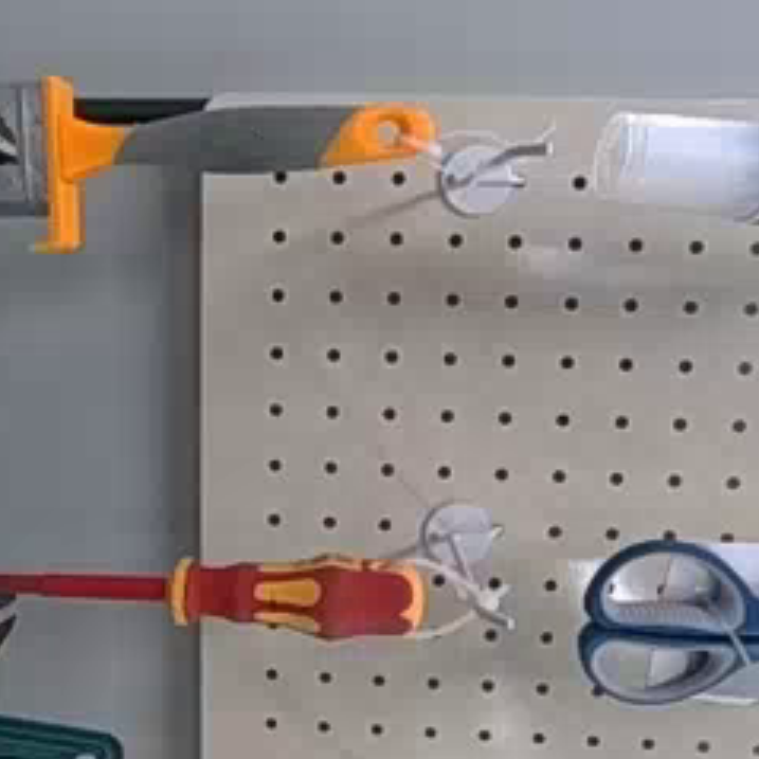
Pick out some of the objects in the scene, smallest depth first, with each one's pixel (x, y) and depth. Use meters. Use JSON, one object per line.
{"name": "orange gray scraper", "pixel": [252, 138], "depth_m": 0.253}
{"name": "white plastic hook", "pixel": [481, 176], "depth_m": 0.329}
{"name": "white plastic hook", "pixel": [455, 538], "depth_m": 0.354}

